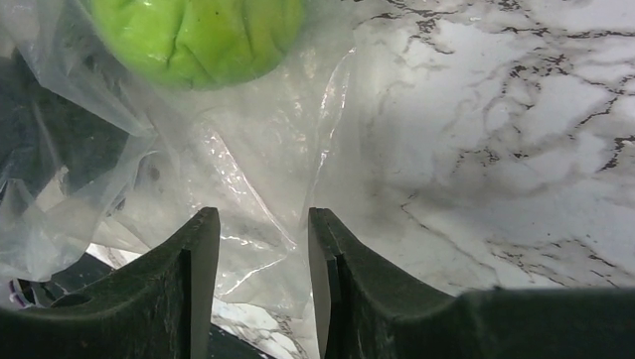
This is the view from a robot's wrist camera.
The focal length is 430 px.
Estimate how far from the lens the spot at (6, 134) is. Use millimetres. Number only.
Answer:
179
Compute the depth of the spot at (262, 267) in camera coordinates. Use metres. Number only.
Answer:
0.223
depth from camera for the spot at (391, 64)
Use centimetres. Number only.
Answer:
14.7
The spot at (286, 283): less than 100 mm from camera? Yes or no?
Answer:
no
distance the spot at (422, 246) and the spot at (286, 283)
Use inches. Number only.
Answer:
3.2
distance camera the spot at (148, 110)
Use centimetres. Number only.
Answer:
20.7
